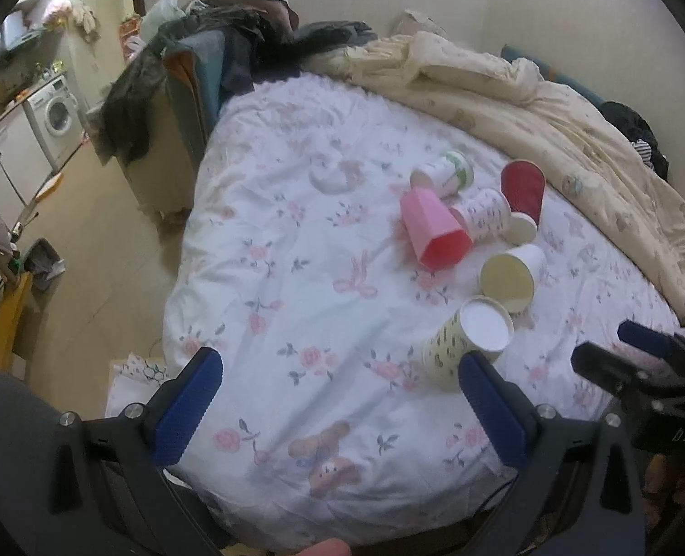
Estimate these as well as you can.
Operator: how far between the spot at pixel (113, 199) and the spot at pixel (506, 130)
Answer in cm.
Robot: 166.2 centimeters.
Operator: Depth estimate for the spot at pixel (548, 160), please. Answer in cm.
Robot: 42.3 centimeters.
Operator: For this image, determine the depth of the spot at pixel (506, 130). Answer in cm.
Robot: 46.8 centimeters.
Operator: So how far is the spot at pixel (284, 232) from the spot at pixel (317, 189) (cm)?
Robot: 10.0 centimeters.
Operator: If I'm looking through this camera, how far away is the spot at pixel (317, 189) (cm)?
Robot: 38.6 centimeters.
Operator: The spot at pixel (547, 238) from the spot at pixel (170, 442), distance (cm)?
Robot: 50.8 centimeters.
